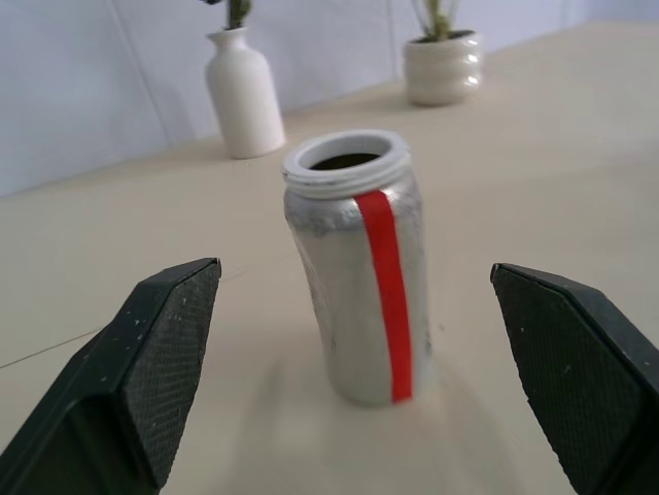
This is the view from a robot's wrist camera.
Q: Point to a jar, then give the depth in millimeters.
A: <360, 278>, 144 mm
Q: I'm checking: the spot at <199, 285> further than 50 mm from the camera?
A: yes
